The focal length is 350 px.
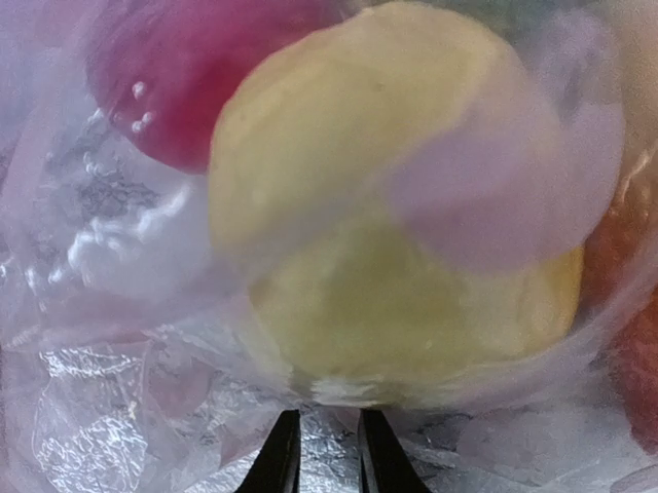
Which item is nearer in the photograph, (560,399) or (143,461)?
(560,399)

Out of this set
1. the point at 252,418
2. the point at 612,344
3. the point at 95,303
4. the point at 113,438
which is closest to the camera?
the point at 612,344

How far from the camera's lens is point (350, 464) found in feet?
0.325

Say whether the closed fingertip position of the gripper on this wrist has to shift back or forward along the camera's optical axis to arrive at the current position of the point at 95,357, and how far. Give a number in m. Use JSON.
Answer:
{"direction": "forward", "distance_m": 0.054}

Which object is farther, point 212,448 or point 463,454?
point 212,448

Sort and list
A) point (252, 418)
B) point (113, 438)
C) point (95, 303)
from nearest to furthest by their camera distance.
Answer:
point (252, 418) → point (113, 438) → point (95, 303)

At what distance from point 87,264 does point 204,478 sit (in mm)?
130

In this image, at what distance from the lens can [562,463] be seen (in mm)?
77

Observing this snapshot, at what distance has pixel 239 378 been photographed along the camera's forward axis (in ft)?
0.386

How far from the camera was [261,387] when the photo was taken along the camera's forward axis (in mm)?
114

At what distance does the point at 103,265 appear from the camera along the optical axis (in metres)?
0.167

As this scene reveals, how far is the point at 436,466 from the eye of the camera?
0.091 meters

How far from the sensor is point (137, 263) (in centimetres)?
16.0

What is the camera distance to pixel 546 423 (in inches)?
3.22

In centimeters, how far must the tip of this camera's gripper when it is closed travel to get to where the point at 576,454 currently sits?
8.0

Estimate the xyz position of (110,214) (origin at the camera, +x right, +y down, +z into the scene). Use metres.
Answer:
(-0.108, -0.015, 0.159)

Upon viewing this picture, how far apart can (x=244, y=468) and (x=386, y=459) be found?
0.071m

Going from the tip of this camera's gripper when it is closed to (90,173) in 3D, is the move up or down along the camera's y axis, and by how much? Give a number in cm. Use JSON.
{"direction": "up", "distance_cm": 9.0}

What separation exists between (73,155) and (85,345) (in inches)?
4.37

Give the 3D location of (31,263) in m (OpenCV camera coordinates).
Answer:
(-0.190, 0.013, 0.178)

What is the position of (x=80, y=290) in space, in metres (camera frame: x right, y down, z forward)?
(-0.138, 0.026, 0.169)

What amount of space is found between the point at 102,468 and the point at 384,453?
16.1 cm

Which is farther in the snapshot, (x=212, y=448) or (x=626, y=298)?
(x=212, y=448)

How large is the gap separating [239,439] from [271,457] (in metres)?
0.054

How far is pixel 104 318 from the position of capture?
0.510ft

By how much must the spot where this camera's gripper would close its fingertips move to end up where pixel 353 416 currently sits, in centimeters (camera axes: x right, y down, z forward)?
(0.8, 0.3, 0.7)

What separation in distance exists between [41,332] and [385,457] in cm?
21.9
